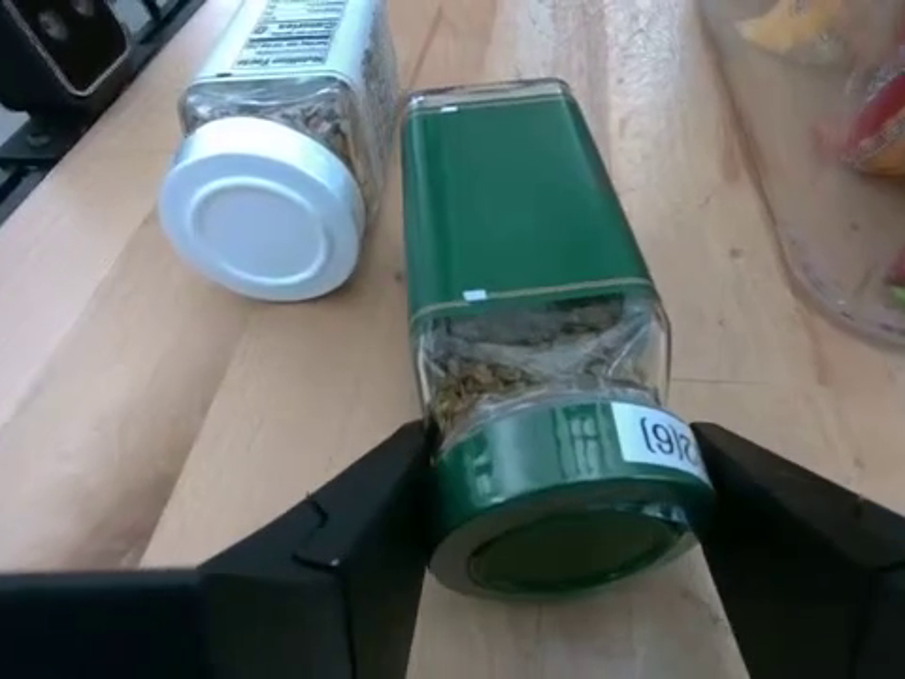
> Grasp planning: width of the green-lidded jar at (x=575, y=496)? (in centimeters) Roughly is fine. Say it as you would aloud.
four centimetres
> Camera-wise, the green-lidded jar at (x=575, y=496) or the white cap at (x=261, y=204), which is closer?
the green-lidded jar
